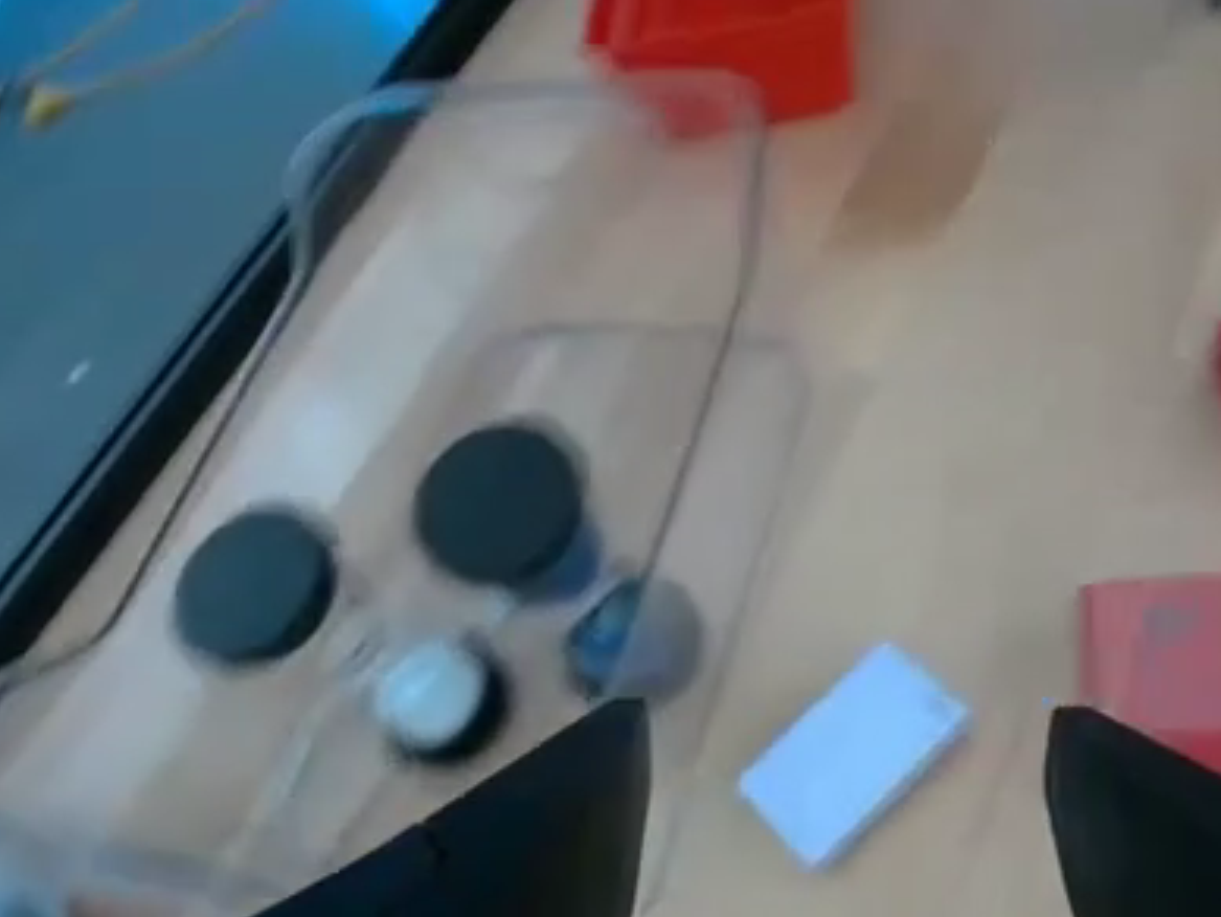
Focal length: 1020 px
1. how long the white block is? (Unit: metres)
0.064
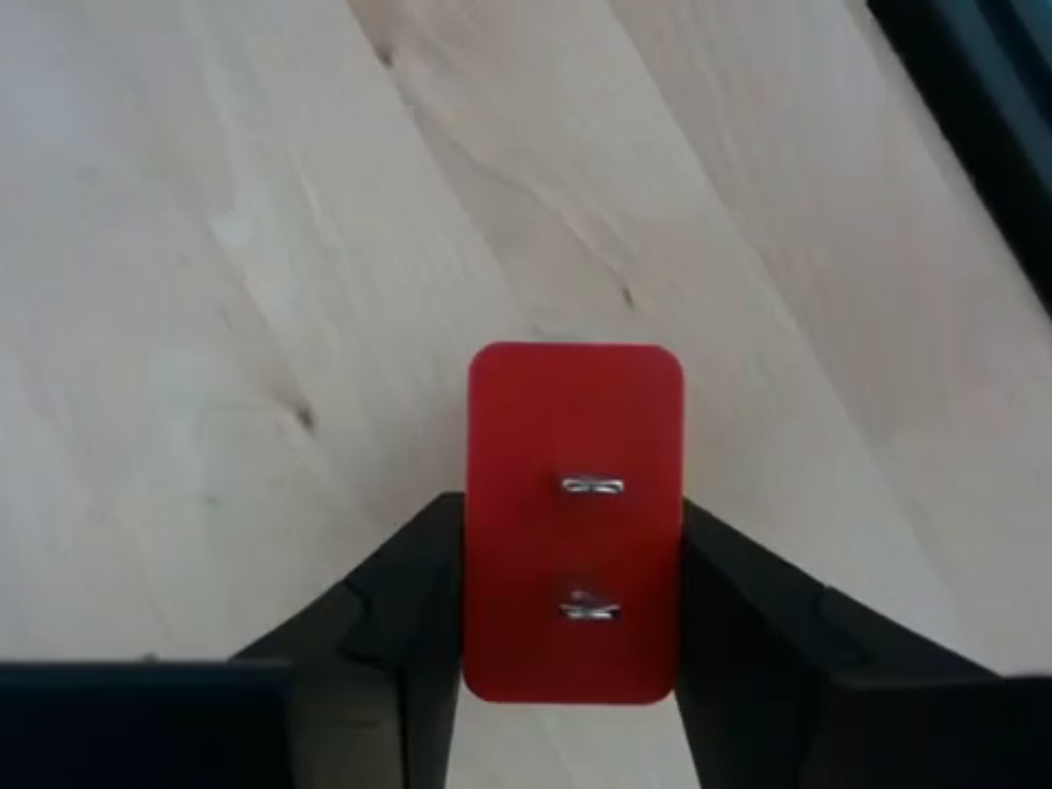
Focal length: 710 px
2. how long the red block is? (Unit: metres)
0.045
